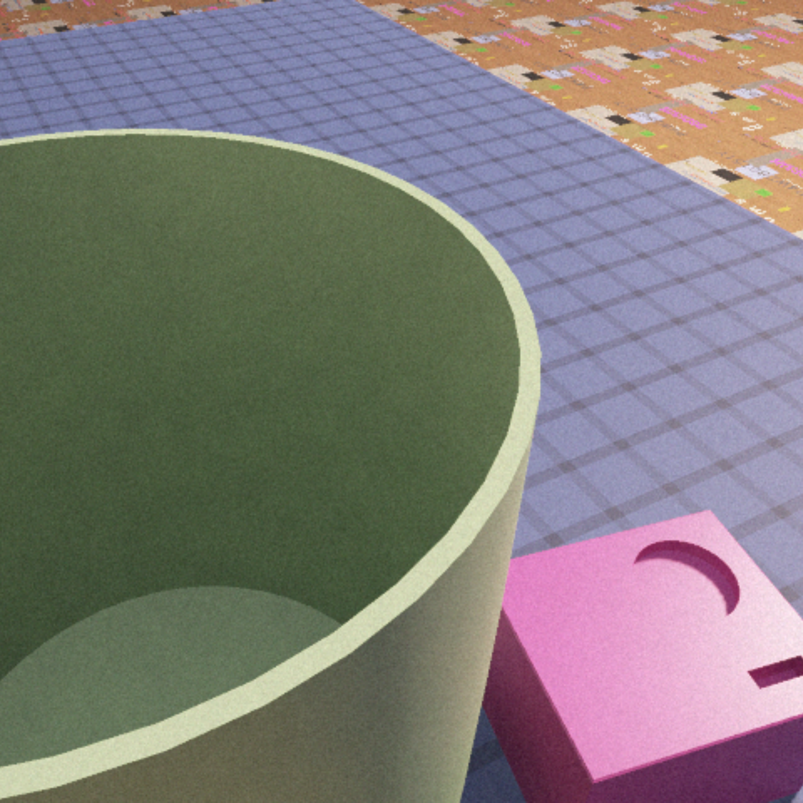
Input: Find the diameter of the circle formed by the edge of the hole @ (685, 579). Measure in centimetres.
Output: 2.5
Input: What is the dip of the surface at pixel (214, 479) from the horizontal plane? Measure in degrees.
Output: 88
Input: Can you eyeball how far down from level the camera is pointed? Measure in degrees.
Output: 40
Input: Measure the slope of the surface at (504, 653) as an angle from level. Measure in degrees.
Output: 90
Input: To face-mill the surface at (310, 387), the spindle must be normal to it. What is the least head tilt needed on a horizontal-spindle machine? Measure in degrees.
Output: 1
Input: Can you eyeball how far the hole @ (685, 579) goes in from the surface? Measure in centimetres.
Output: 0.4
